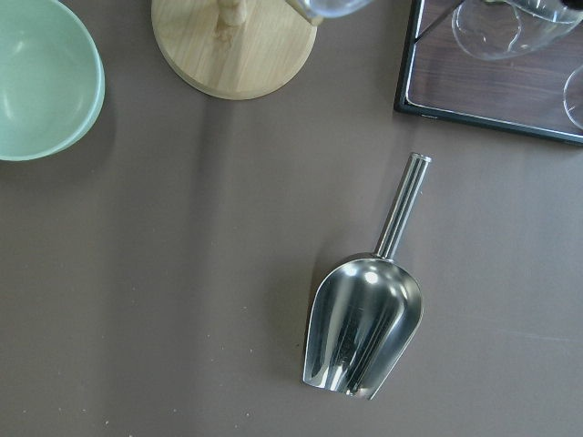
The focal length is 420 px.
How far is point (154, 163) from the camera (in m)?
0.39
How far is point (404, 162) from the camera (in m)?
0.41
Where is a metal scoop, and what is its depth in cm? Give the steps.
Pixel: (365, 324)
Edge pixels: (347, 258), (422, 303)
Size in the image = √((422 − 347)² + (303 − 258)²) = 87 px
True size ≈ 7.8 cm
Distance = focal length × true size / size in the image = 420 × 7.8 / 87 = 37.7 cm
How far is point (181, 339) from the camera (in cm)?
40.2
